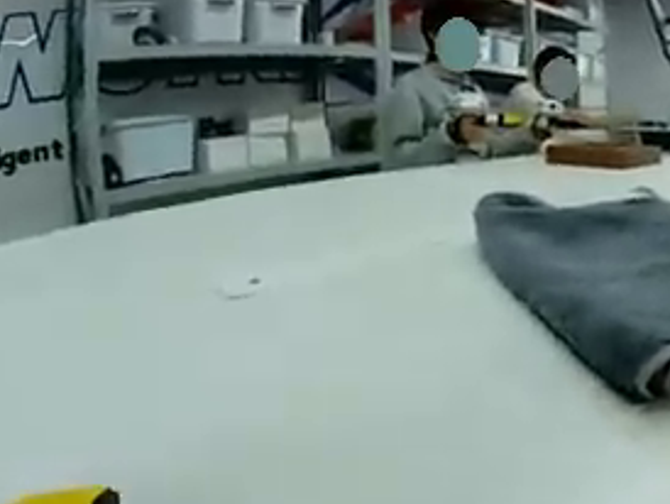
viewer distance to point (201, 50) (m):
2.01
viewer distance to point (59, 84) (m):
2.24
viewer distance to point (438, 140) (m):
1.81
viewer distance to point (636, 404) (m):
0.20
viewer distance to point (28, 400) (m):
0.25
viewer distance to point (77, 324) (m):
0.37
